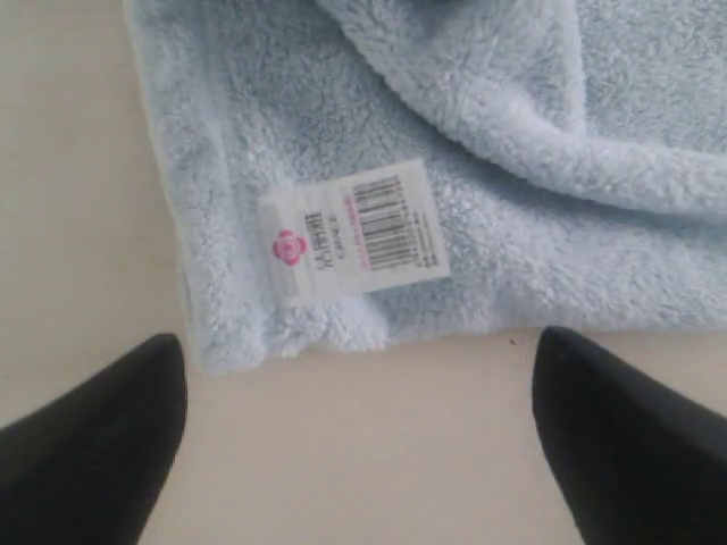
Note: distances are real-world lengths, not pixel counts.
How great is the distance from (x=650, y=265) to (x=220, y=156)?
0.461 feet

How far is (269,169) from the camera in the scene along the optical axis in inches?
6.12

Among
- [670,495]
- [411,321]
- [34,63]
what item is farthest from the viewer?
[411,321]

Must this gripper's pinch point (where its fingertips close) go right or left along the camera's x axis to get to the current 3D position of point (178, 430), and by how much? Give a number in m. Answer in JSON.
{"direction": "left", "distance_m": 0.039}

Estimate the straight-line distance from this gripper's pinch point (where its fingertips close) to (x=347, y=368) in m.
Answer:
0.07

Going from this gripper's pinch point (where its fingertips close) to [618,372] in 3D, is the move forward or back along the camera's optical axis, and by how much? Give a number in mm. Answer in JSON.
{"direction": "back", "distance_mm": 24}

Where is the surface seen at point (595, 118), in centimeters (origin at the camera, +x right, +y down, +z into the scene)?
(7.6, -4.2, 18.2)

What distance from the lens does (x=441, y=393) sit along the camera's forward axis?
0.649 feet

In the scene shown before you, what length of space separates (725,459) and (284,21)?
0.14 metres

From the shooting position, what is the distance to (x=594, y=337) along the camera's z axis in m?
0.20

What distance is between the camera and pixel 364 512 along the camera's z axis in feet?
0.66

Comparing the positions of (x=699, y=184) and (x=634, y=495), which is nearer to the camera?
(x=634, y=495)

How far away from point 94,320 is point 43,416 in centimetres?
8.8

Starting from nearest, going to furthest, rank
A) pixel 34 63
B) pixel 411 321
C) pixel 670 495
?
pixel 670 495 < pixel 34 63 < pixel 411 321

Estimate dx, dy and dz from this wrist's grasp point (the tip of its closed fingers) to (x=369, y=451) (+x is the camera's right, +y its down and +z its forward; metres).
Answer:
(0.001, 0.039, 0.076)

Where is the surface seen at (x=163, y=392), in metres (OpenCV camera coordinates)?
(-0.038, 0.027, 0.107)

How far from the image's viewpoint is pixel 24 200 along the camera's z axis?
15.1 cm

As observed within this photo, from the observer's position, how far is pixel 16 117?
0.479 ft

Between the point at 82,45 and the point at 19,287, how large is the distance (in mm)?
68

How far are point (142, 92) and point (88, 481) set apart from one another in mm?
102

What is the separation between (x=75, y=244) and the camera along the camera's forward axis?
15.7cm

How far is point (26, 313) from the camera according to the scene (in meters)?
0.16

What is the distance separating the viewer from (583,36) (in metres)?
0.17

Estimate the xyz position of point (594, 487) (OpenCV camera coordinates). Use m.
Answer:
(0.040, 0.041, 0.097)

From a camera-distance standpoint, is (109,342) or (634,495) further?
(109,342)

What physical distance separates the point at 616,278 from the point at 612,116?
0.174 feet

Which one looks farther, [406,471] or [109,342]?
[406,471]
